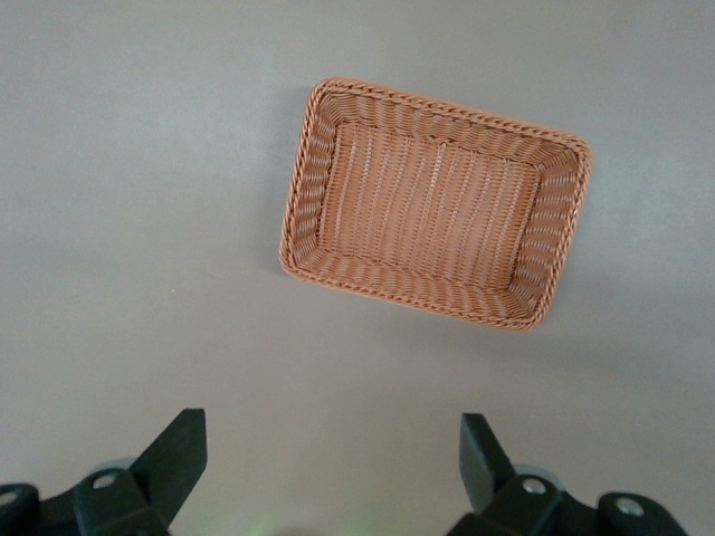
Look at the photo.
- Tell me the distance from the viewpoint to the spot at pixel (x=46, y=465). [mm]
- 672 millimeters.
- Tell me the distance from the viewpoint to the spot at pixel (x=629, y=520). [mm]
- 91 millimeters.
- Tell me the distance from the viewpoint to the spot at pixel (x=282, y=295). [mm]
- 611 millimeters.
- Tell me the distance from the viewpoint to the spot at pixel (x=261, y=370). [mm]
- 633 millimeters.
- Tell me the distance from the viewpoint to the spot at pixel (x=88, y=292). [mm]
- 618 millimeters.
- Tell me the distance from the viewpoint to the spot at pixel (x=82, y=84). [mm]
- 566 millimeters.
- What's the depth to the spot at pixel (x=651, y=151) (mm)?
- 561 millimeters.
